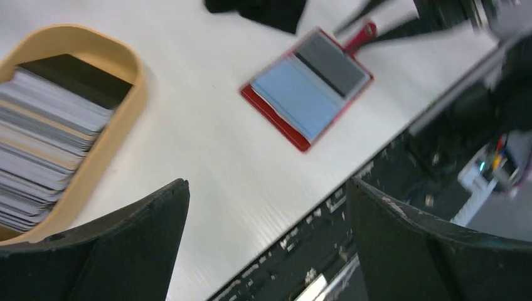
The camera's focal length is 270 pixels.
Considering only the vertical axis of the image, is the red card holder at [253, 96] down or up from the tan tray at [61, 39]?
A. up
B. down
B
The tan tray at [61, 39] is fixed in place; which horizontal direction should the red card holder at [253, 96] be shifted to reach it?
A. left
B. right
A
